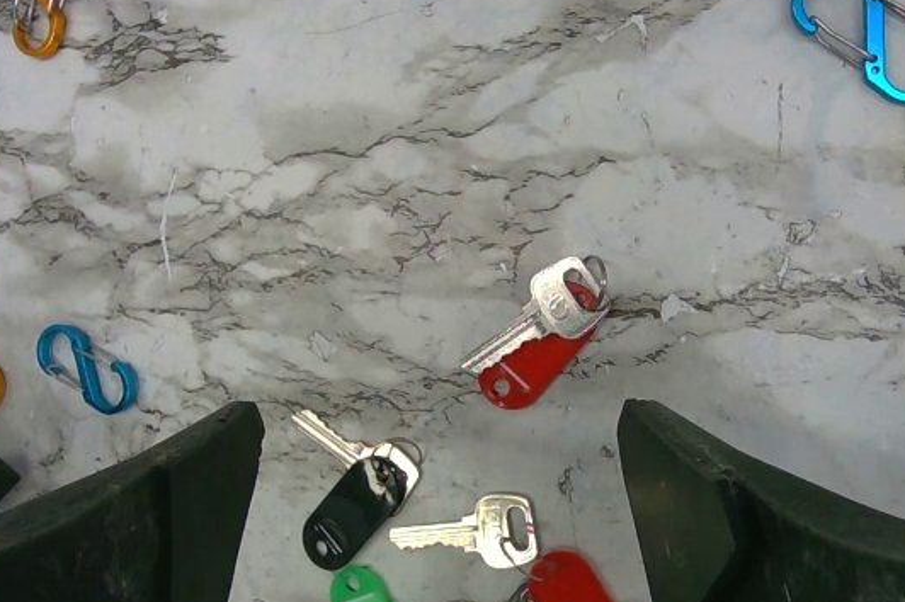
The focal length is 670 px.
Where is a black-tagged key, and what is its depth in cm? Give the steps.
Pixel: (369, 490)
Edges: (330, 492), (374, 531)
Apparent size = sqrt((374 - 330)**2 + (531 - 492)**2) = 59 px
True size ~ 2.2 cm
Distance from the camera = focal length * true size / apparent size = 670 * 2.2 / 59 = 25.0 cm
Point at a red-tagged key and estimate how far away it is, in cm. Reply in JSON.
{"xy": [574, 601], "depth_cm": 21.5}
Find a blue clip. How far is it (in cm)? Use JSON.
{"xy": [85, 354], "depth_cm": 26.9}
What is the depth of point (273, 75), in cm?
24.8
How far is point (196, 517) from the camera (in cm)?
11.2
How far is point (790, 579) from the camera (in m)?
0.074
